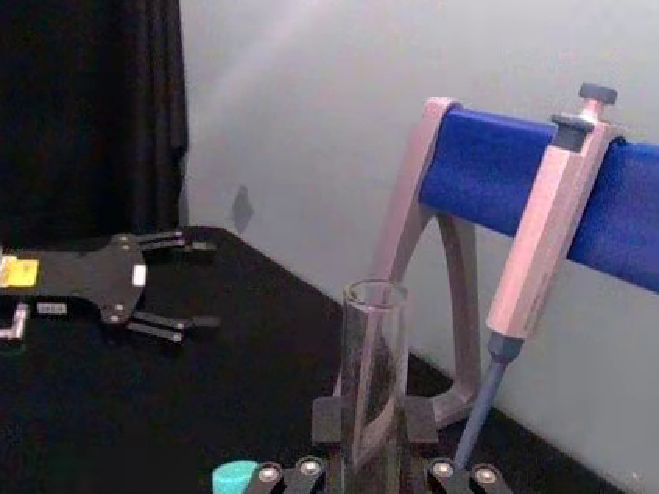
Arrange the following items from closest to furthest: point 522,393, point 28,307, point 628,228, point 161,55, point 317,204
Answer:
point 628,228 → point 28,307 → point 522,393 → point 317,204 → point 161,55

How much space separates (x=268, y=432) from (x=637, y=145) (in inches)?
13.82

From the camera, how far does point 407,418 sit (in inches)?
5.86

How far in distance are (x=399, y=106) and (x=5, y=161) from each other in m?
0.663

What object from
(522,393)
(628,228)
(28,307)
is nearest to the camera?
(628,228)

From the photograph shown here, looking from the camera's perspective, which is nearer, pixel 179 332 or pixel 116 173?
pixel 179 332

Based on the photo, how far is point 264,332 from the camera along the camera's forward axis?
0.662 m

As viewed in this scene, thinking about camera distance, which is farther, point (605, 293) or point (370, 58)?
point (370, 58)

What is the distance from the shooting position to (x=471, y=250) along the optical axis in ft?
1.556

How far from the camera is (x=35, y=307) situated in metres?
0.417

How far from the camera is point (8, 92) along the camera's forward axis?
91.8 centimetres

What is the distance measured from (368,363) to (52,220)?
0.988 m

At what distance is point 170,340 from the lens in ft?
1.343

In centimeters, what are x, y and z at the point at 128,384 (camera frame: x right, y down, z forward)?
(-18.0, 12.3, 55.9)

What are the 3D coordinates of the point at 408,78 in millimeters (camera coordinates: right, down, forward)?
(77, -163, 586)

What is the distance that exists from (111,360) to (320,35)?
0.416m

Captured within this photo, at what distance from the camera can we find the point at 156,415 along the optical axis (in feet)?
1.703

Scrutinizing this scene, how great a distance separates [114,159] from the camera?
3.401ft

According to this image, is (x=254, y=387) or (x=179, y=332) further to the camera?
(x=254, y=387)

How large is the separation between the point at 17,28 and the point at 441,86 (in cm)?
68.3

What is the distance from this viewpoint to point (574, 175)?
0.302 m

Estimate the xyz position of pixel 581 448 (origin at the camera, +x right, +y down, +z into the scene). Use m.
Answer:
(0.201, 0.160, 0.489)

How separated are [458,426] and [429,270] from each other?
15.4 cm
